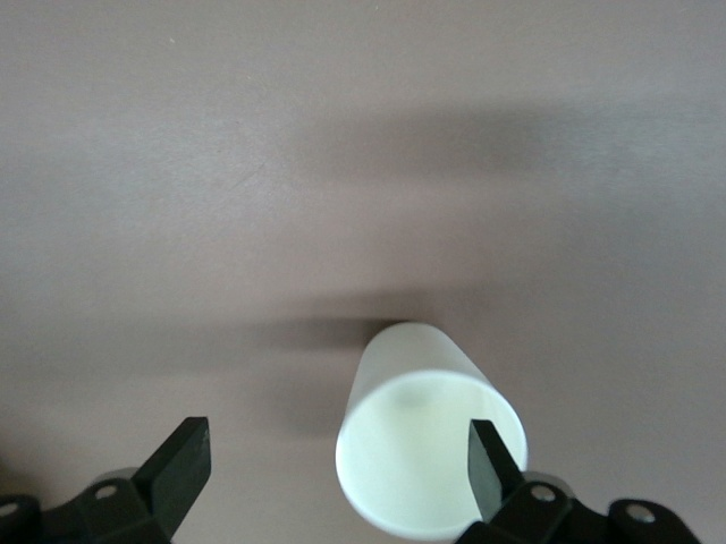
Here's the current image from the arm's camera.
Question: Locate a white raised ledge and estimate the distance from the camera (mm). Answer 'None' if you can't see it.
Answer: None

